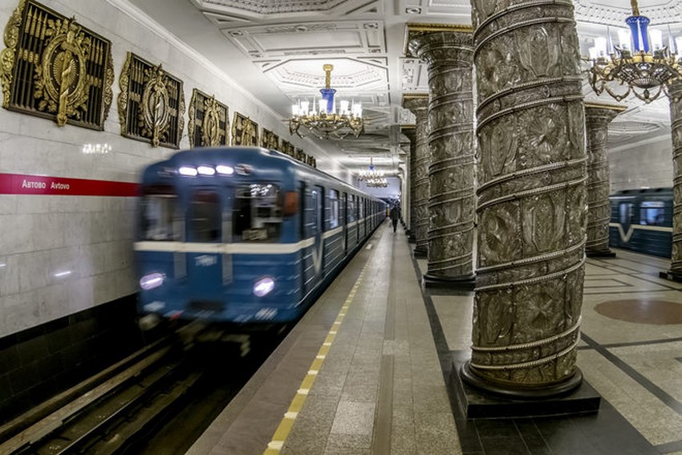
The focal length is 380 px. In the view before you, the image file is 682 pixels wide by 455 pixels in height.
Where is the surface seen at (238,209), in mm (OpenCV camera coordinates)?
(-1285, -222, 4820)

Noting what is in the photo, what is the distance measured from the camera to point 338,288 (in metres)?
8.21

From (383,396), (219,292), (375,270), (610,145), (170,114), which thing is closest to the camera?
(383,396)

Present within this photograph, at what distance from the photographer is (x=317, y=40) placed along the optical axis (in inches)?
337

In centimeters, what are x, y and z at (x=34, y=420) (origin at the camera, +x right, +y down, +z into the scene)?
(-314, 198, 393)

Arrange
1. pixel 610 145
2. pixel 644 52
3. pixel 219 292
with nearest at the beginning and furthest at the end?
1. pixel 219 292
2. pixel 644 52
3. pixel 610 145

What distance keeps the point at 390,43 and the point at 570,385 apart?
25.6ft

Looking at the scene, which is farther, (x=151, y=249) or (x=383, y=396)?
(x=151, y=249)

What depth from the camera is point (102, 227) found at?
6.46 meters

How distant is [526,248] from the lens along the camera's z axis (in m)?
2.95

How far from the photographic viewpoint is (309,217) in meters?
5.79

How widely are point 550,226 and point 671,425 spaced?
1.70 metres

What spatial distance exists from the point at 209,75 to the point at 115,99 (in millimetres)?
3777

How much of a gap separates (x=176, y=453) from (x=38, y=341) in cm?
300

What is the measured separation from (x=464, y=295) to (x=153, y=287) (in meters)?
5.36

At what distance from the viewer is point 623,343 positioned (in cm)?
468

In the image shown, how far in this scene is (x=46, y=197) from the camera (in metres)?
5.44

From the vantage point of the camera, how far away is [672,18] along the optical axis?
7398mm

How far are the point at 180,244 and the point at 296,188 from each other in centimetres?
164

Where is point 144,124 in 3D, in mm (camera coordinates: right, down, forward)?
(-3772, -1975, 7379)

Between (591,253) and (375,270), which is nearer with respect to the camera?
(375,270)

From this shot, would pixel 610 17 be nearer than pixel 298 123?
Yes

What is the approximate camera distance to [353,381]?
3.74m
